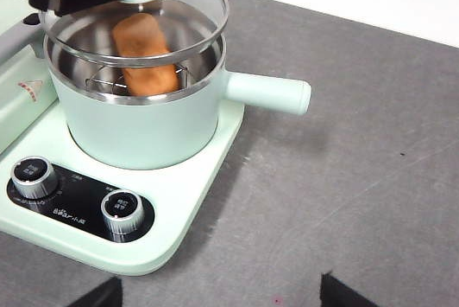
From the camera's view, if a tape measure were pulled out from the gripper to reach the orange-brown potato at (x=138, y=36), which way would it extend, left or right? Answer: left
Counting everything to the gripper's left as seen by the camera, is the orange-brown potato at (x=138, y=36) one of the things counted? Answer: yes
